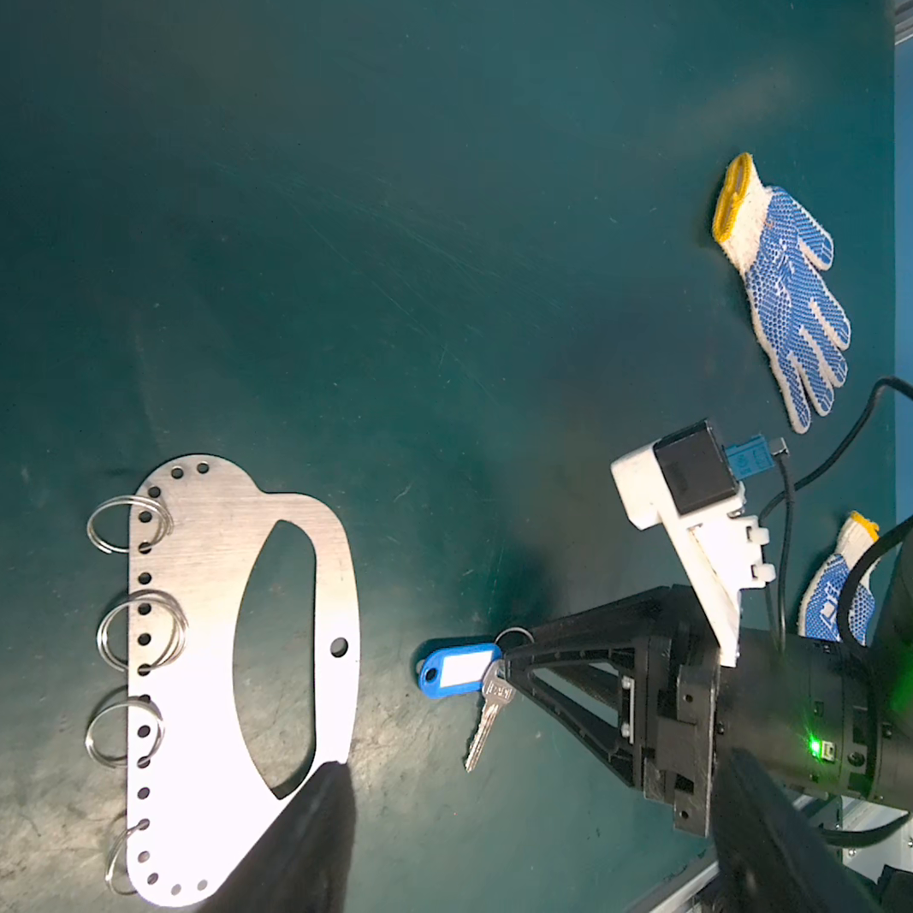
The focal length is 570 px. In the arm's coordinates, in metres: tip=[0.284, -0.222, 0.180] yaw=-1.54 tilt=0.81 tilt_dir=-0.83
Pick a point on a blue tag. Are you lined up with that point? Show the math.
Blue tag: at (457, 670)
Spot straight below the gripper: (251, 609)
Error right in the image ≈ 0.091 m
Error up in the image ≈ -0.039 m
Image right, in the arm's axes = (cos(yaw), sin(yaw)) = (cos(-1.54), sin(-1.54)) = (0.031, -1.000)
Image up, in the arm's axes = (-sin(yaw), cos(yaw)) = (1.000, 0.031)
Move = error right × image right + error up × image up = 0.091 × (0.031, -1.000) + (-0.039) × (1.000, 0.031) = (-0.036, -0.092) m
Goal = tip + move = (0.284, -0.222) + (-0.036, -0.092) = (0.248, -0.314) m
Distance to move = √((-0.036)² + (-0.092)²) = 0.099 m
Lined up (within 0.02 m)? 0.099 ≥ 0.02, so no
